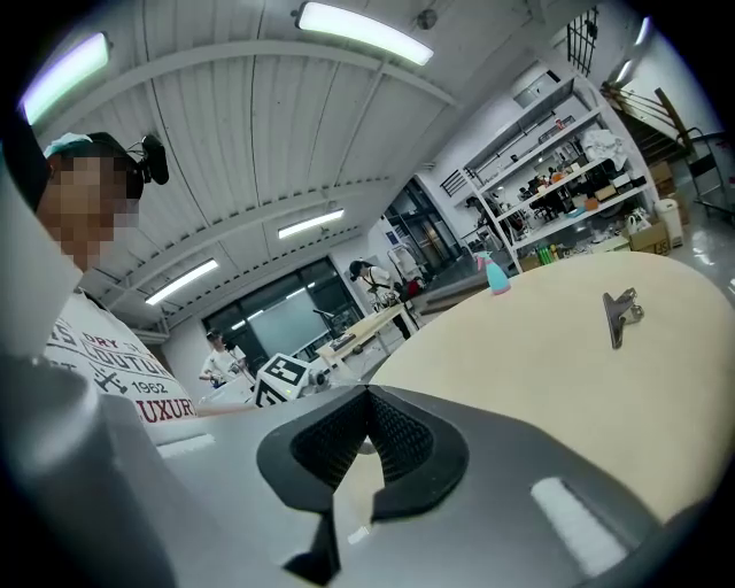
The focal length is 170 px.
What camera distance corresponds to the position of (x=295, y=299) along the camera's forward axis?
404.7cm

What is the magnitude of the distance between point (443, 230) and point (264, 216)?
16.929 ft

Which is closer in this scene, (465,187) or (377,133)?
(377,133)

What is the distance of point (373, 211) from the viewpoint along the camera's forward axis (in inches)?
167.69

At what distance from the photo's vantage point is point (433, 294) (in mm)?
3813

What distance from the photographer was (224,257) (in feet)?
8.244

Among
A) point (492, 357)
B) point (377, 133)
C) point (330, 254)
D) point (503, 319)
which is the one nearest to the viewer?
point (492, 357)

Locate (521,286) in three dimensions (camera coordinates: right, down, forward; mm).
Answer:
(618, -30, 563)

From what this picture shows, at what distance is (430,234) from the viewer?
16.885ft

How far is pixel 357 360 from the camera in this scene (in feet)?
11.108

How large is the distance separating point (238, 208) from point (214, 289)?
2.318 m

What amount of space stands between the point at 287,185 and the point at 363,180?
148.7 centimetres

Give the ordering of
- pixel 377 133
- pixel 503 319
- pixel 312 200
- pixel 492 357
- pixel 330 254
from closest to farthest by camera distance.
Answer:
pixel 492 357
pixel 503 319
pixel 377 133
pixel 312 200
pixel 330 254

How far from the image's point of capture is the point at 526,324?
0.369 meters

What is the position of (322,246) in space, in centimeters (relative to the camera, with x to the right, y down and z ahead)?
(-117.8, -121.4, 425.1)

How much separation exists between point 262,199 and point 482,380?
2.848 metres

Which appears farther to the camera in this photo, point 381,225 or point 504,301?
point 381,225

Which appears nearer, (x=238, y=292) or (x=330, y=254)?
(x=238, y=292)

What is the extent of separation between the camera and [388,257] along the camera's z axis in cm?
491.3

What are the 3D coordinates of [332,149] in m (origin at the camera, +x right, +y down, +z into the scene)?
(-0.478, -1.923, 1.896)

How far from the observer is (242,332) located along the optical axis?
3.474 meters

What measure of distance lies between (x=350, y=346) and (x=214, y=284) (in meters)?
3.413

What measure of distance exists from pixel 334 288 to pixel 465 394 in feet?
13.966
